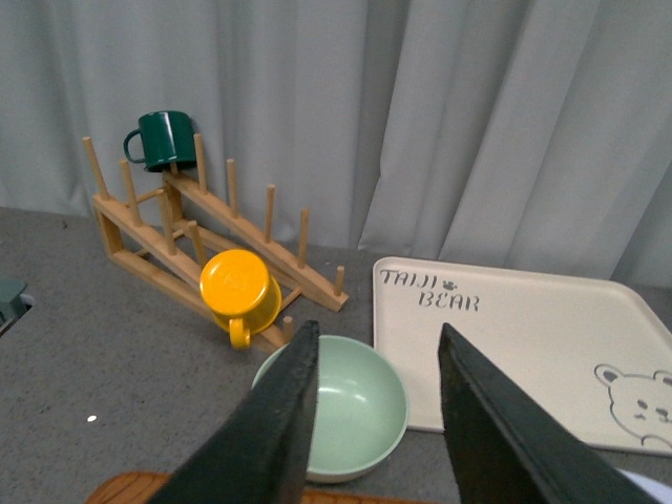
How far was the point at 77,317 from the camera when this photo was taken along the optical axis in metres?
0.487

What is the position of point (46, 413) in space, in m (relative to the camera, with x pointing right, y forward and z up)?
(-0.267, 0.383, -0.143)

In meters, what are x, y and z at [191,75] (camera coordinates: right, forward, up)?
(-0.187, 0.540, 0.238)

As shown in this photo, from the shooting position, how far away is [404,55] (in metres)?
0.478

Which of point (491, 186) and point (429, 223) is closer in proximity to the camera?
point (491, 186)

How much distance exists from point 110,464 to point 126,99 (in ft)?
1.492

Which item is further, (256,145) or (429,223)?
(429,223)

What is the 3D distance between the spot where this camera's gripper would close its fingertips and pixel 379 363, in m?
0.311

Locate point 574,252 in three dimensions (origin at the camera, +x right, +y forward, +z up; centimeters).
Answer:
(36.1, 62.8, 0.9)

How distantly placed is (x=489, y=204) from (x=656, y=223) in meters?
0.260

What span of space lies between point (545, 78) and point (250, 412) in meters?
0.540

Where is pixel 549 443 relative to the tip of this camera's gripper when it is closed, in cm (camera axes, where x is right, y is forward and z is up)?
(2.3, -3.8, -1.0)

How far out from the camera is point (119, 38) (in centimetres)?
52.2

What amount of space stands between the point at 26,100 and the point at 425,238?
0.592 m

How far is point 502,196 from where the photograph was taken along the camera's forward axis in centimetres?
57.4

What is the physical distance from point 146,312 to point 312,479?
0.979 feet

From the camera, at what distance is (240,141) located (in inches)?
22.99

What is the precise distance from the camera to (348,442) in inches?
14.82

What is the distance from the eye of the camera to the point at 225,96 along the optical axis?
1.817ft

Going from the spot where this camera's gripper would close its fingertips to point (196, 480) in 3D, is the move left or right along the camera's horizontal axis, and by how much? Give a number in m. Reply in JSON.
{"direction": "left", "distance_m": 0.029}

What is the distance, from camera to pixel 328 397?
16.23 inches

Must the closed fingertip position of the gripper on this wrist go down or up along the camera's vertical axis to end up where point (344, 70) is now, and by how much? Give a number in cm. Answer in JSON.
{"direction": "up", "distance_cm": 24.3}

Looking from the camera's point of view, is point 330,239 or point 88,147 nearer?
point 88,147

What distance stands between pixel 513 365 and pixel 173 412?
373 mm

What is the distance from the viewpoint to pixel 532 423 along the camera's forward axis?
6.7 centimetres

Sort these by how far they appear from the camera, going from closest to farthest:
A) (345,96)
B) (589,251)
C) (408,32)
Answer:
(408,32) → (345,96) → (589,251)

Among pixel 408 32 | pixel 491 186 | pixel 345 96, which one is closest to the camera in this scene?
pixel 408 32
